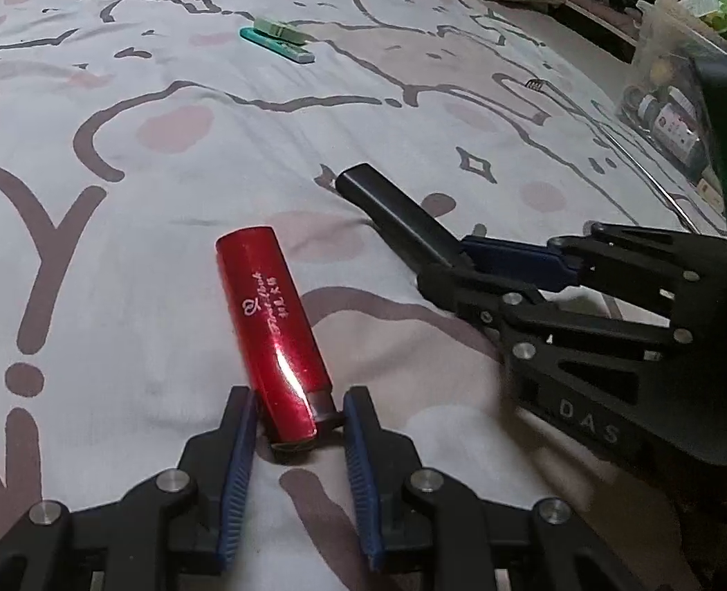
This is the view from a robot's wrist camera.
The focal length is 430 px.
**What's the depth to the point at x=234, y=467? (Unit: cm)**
8cm.

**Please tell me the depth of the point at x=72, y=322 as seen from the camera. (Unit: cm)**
11cm.

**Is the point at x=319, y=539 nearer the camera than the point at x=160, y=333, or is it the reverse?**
The point at x=319, y=539.

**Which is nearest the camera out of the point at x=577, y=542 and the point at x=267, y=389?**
The point at x=577, y=542.

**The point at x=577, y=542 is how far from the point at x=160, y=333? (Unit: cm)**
12cm.

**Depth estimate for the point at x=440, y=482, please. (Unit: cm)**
8cm.

